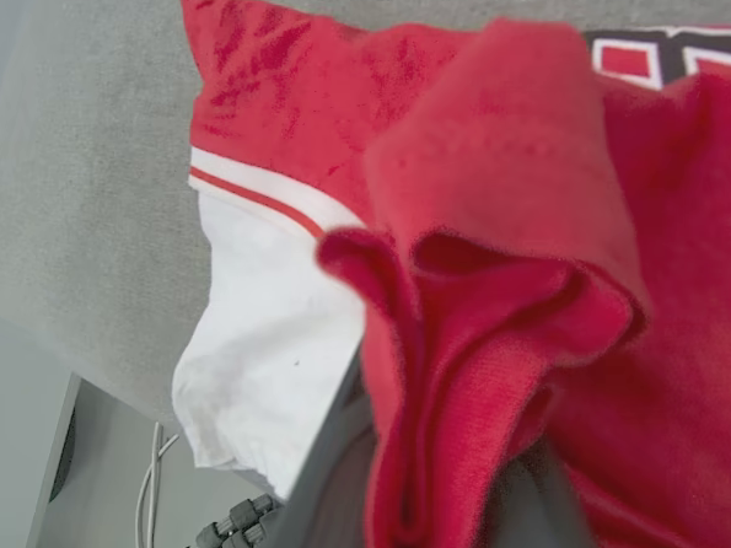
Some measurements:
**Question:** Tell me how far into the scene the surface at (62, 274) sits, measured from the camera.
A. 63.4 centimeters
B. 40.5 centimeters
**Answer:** B. 40.5 centimeters

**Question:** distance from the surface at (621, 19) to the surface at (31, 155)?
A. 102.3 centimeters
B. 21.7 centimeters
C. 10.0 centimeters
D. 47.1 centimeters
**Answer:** D. 47.1 centimeters

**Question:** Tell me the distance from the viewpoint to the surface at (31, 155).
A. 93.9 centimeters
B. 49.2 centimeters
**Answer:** B. 49.2 centimeters

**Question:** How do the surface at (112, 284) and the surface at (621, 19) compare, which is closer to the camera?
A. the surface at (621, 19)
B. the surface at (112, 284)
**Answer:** A. the surface at (621, 19)

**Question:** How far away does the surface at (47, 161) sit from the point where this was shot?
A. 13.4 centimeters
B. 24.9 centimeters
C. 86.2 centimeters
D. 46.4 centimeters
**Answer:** D. 46.4 centimeters

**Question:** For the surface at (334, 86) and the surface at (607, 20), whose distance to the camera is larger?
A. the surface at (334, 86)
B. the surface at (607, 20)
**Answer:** A. the surface at (334, 86)

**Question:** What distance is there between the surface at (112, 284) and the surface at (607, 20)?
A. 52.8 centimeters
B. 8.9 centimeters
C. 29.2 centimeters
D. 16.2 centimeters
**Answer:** C. 29.2 centimeters

